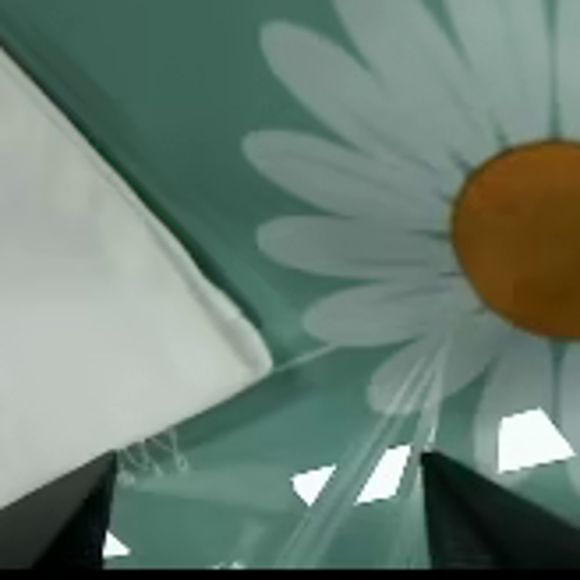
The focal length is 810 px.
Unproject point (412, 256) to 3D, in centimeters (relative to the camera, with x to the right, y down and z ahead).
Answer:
(2.6, -0.7, 17.3)

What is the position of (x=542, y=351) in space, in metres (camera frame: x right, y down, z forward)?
(0.053, 0.013, 0.171)

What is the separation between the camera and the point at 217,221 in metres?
0.194

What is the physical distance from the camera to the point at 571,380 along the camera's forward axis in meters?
0.172

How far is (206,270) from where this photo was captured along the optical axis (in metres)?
0.206

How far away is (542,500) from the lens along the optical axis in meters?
0.197

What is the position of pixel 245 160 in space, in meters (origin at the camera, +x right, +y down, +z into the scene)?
(-0.010, -0.028, 0.179)

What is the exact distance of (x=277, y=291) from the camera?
0.651 ft

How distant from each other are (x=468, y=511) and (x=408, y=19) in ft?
0.313

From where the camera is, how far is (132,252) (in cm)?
21.5

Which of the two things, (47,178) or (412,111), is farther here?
(47,178)

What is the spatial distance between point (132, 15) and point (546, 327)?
0.353 ft

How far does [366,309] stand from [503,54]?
0.068 meters

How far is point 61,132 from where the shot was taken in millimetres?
201

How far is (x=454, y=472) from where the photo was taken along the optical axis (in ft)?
0.585

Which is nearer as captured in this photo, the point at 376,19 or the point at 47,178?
the point at 376,19

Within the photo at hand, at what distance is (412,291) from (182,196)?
0.060 metres

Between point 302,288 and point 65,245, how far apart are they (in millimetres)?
75

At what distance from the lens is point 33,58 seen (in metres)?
0.192

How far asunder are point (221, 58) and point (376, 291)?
0.061 meters
